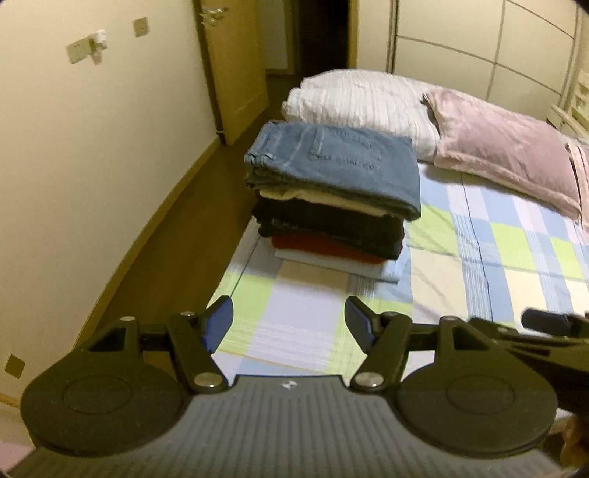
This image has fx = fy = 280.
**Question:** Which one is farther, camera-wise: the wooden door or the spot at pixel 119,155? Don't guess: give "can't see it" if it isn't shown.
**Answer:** The wooden door.

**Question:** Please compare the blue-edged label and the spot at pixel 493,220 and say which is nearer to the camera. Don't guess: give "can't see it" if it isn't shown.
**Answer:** can't see it

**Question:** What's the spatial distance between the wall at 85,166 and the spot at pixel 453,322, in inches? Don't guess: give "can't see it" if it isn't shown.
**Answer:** About 50.6 in apart.

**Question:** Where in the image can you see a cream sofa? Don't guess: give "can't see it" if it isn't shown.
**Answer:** can't see it

